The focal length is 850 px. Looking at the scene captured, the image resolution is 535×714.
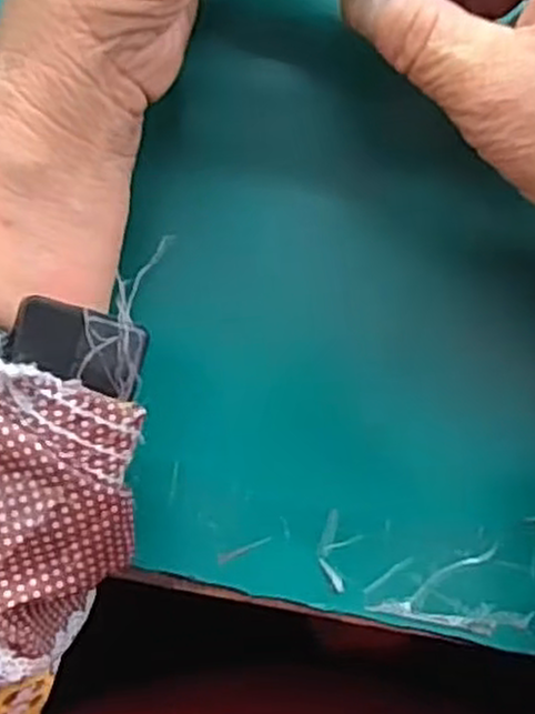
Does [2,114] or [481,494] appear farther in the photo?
[481,494]

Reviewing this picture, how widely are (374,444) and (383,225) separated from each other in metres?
0.071

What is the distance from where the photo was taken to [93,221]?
0.770 ft

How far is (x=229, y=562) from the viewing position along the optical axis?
0.269 meters

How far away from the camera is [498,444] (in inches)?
10.87

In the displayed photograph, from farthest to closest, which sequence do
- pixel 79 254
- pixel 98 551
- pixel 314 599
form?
pixel 314 599 → pixel 79 254 → pixel 98 551

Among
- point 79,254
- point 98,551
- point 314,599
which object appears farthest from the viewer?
point 314,599

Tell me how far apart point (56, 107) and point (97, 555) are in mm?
113

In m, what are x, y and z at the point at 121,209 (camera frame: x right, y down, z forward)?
(-0.043, -0.044, 0.248)

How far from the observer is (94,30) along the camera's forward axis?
0.676 feet

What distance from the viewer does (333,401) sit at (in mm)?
278

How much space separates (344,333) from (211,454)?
5.8 centimetres

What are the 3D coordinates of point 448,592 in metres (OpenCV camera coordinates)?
(0.055, 0.072, 0.270)

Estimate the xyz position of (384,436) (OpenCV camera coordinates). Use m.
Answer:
(0.037, 0.025, 0.277)

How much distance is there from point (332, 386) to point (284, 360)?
0.017m

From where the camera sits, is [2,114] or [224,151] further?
[224,151]

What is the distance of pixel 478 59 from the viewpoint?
21.5 cm

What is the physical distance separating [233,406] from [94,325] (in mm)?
94

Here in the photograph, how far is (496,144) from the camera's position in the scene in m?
0.218

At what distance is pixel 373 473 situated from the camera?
0.275 meters

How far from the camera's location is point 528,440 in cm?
27.5

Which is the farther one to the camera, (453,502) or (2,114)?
(453,502)

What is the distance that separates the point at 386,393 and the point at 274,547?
0.061 metres
